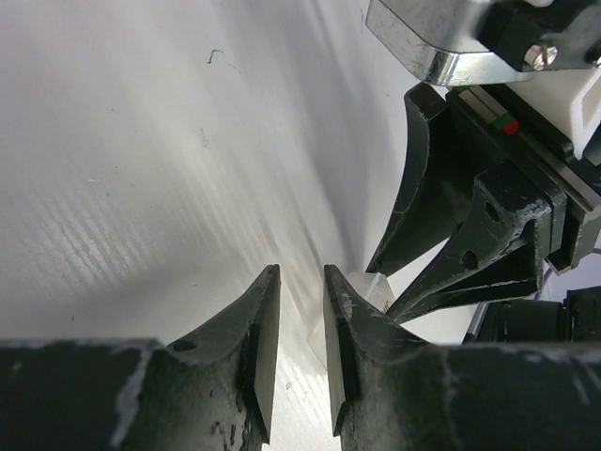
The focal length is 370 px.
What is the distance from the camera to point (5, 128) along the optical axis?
0.336 ft

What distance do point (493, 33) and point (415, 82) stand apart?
0.244 metres

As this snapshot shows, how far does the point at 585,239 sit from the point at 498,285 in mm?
43

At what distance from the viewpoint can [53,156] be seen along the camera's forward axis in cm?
11.1

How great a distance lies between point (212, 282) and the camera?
152 mm

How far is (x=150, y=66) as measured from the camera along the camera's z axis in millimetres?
135

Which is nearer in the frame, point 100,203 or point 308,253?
point 100,203

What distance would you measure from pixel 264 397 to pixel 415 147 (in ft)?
0.409

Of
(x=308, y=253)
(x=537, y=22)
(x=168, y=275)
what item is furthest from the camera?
(x=308, y=253)

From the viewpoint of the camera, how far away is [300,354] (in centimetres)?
19.0

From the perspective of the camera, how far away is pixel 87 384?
0.105 feet

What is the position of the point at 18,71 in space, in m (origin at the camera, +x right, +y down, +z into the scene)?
(-0.083, -0.044, 0.105)

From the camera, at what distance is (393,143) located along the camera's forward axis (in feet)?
0.895

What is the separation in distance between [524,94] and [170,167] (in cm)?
12.7

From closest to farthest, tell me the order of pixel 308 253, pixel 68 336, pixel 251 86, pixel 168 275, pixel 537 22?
pixel 537 22
pixel 68 336
pixel 168 275
pixel 251 86
pixel 308 253

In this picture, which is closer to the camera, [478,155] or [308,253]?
[478,155]

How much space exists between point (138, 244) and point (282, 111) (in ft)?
0.322

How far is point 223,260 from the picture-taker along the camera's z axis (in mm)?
156

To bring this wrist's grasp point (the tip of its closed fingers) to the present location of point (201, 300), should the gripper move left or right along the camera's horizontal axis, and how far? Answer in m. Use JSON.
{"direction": "left", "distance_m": 0.040}

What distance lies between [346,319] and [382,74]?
0.223 m

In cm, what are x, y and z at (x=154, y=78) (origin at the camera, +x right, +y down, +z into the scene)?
(-5.7, -5.5, 13.6)

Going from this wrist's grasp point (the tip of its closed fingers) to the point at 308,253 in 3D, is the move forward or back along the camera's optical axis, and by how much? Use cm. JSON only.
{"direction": "forward", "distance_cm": 4.8}

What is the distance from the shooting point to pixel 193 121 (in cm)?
14.8

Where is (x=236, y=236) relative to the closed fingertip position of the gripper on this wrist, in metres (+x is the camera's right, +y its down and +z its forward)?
(-0.028, -0.014, 0.012)

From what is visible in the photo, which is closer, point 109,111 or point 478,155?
point 109,111

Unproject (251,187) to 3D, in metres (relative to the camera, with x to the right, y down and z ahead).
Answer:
(-0.025, -0.017, 0.169)

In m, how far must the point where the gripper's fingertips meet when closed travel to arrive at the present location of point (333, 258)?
0.067
